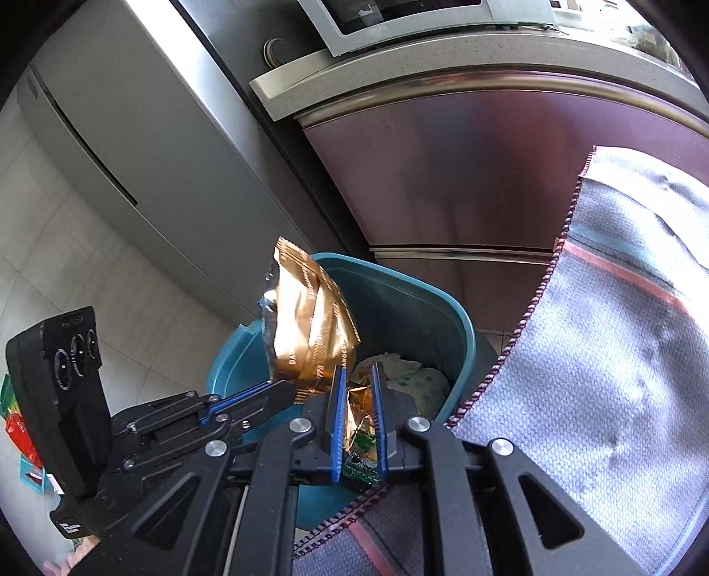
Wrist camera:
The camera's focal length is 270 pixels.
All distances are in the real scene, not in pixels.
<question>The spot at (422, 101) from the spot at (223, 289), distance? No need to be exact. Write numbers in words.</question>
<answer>Eighty-five centimetres.</answer>
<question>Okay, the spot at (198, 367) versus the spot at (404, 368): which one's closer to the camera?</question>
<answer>The spot at (404, 368).</answer>
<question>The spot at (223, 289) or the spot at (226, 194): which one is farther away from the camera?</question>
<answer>The spot at (223, 289).</answer>
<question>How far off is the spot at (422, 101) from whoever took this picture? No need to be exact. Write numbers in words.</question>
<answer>Twenty-seven centimetres.</answer>
